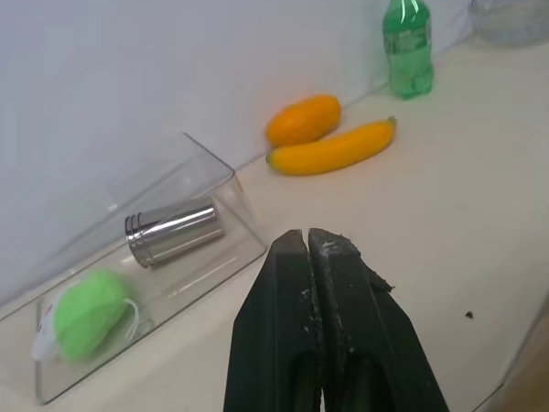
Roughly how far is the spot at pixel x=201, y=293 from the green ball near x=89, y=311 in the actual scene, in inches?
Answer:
It comes to 3.8 inches.
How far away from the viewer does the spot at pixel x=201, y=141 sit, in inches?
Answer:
I'd say 18.5 inches.
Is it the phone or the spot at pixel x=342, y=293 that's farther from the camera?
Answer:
I can't find the phone in this picture.
